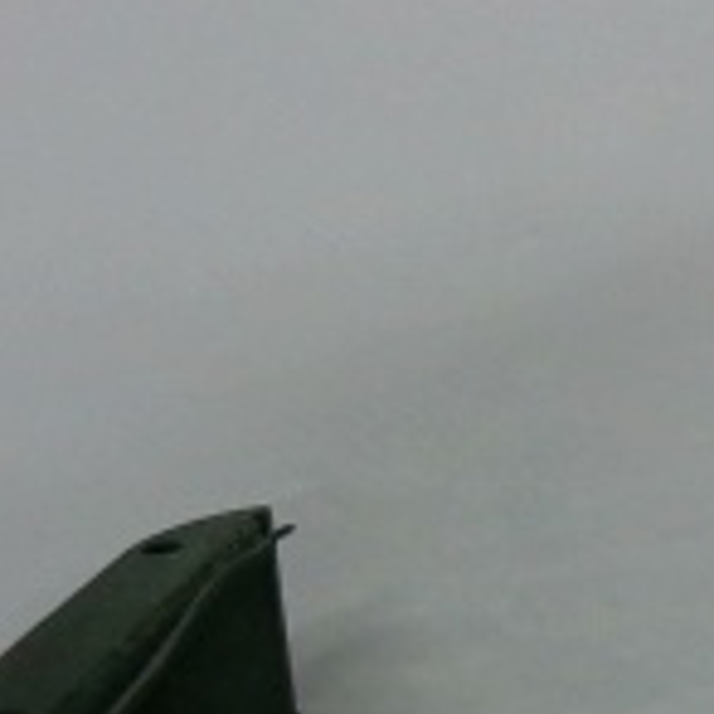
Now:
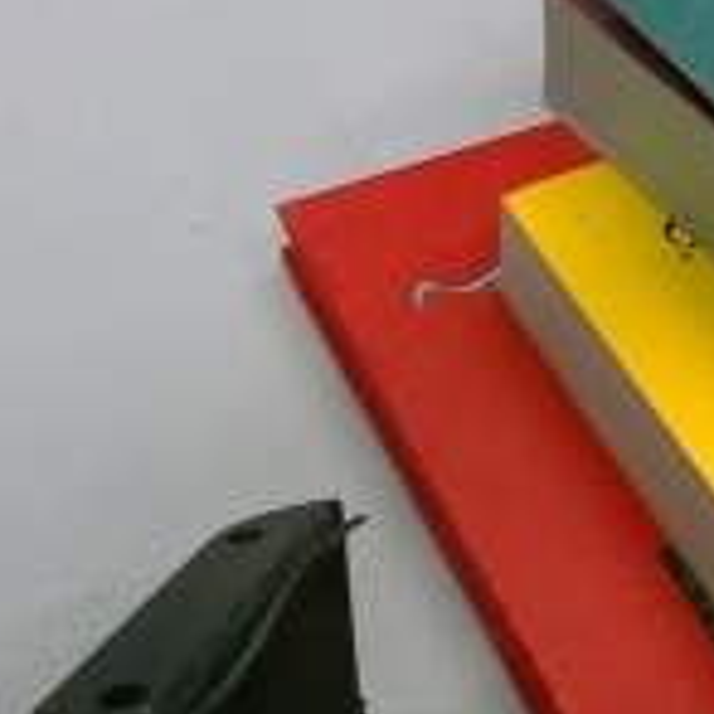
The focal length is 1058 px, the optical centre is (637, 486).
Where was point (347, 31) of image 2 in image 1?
out of view
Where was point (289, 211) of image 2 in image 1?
out of view
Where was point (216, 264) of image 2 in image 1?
out of view
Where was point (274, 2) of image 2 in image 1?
out of view
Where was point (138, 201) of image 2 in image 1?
out of view
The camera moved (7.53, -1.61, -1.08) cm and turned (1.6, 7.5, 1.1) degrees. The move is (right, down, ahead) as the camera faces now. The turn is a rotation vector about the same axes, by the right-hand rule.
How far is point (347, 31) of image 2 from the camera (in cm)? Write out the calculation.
Same point in image 1: out of view, so can't triangulate
Depth by eye ~ 18.6 cm
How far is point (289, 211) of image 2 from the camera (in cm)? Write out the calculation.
Same point in image 1: out of view, so can't triangulate
Depth by eye ~ 14.9 cm
